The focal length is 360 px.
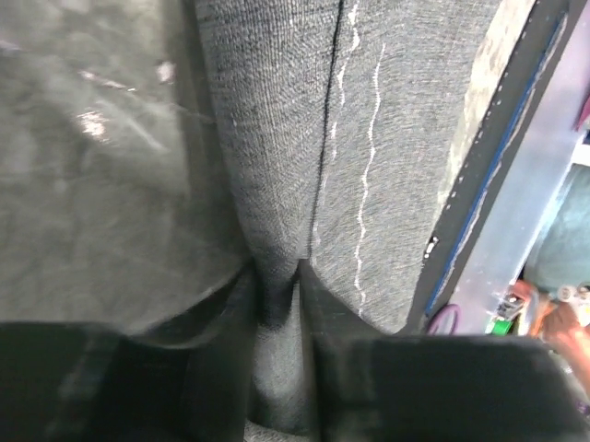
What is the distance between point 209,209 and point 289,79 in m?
0.054

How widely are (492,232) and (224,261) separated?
393mm

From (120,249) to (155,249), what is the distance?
12 millimetres

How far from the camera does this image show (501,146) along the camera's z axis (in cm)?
33.3

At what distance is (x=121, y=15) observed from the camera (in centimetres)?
9.0

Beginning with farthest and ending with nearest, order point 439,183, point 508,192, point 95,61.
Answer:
point 508,192 → point 439,183 → point 95,61

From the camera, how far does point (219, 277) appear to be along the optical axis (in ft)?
0.491

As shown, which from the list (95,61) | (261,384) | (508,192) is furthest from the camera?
(508,192)

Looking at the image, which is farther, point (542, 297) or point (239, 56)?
point (542, 297)

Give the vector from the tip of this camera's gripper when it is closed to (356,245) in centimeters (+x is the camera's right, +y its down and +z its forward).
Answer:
(4.0, -0.6, 4.6)

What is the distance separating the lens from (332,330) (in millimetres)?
77

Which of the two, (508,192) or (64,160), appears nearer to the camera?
(64,160)

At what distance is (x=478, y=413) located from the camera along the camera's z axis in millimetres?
29

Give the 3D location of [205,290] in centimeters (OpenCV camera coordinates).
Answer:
(-3.6, 2.7, 14.7)

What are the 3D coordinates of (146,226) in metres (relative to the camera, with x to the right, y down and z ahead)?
(-0.048, 0.001, 0.118)

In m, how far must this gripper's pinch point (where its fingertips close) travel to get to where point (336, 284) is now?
0.056

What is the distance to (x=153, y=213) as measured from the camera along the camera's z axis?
0.387 ft

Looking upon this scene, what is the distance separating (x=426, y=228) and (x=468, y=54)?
11.1cm

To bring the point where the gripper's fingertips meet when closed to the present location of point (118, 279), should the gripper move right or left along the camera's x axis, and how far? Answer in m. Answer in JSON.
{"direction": "left", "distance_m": 0.052}

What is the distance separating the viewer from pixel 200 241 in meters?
0.136

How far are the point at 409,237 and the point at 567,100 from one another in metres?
0.382

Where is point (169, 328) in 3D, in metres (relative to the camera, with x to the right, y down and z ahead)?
(-0.026, 0.022, 0.076)

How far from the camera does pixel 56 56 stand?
85mm

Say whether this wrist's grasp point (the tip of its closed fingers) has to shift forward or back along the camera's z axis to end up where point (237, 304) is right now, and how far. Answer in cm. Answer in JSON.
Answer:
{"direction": "back", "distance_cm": 5.5}

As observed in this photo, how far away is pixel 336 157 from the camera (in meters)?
0.149

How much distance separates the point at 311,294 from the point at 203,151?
60mm
